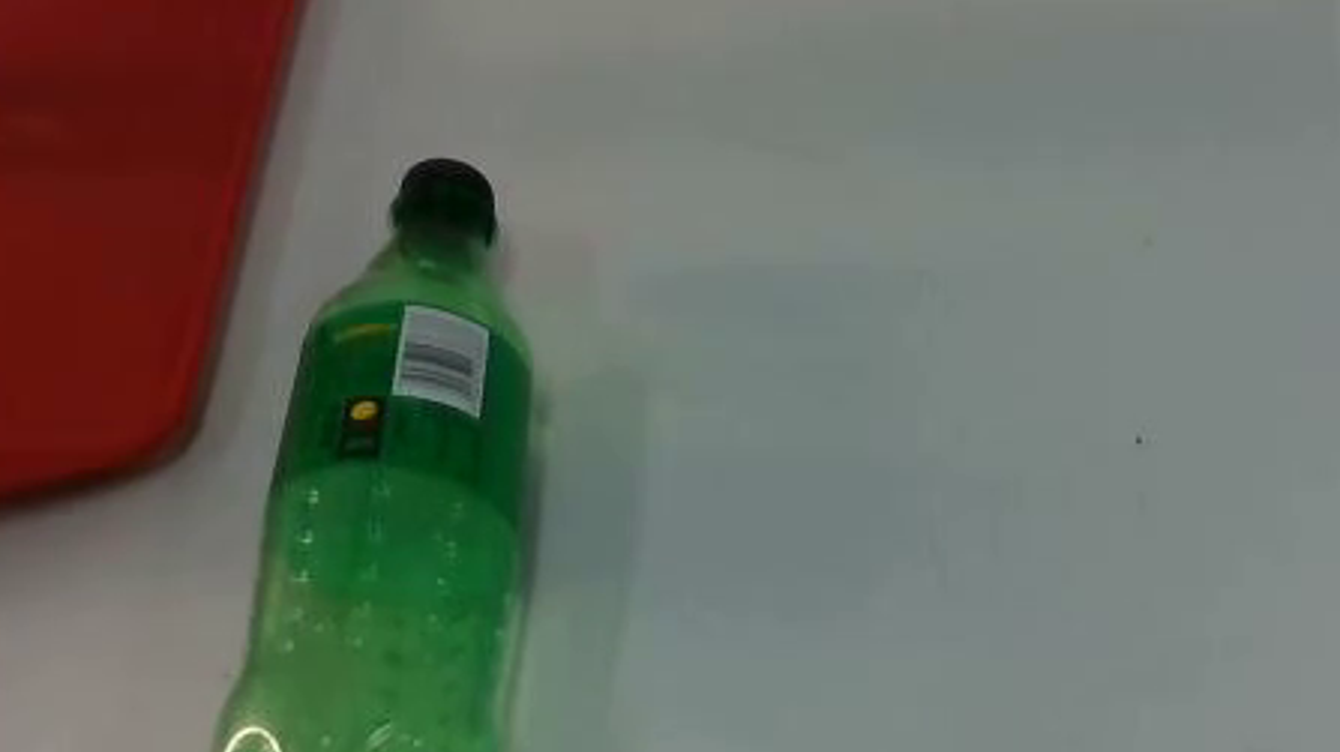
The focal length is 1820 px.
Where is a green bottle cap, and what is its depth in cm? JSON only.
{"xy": [448, 193], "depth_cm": 56.0}
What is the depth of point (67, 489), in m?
0.538
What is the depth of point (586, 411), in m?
0.550
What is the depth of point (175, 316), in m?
0.582
